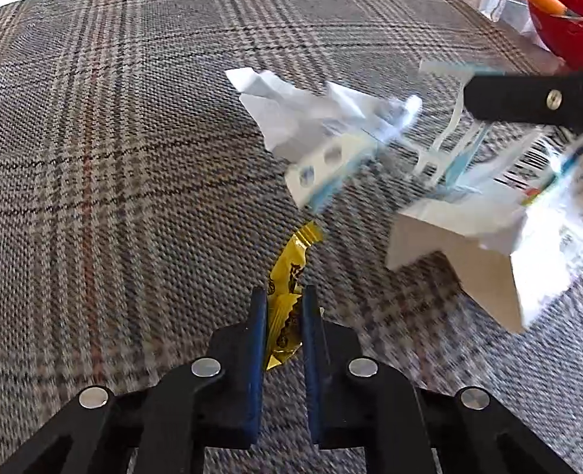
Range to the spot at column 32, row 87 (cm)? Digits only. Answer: 17.8
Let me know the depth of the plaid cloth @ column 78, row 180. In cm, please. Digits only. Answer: 15.1
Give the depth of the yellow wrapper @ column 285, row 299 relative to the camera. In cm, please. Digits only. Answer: 11.7
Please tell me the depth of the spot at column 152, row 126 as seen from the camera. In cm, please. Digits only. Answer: 17.3
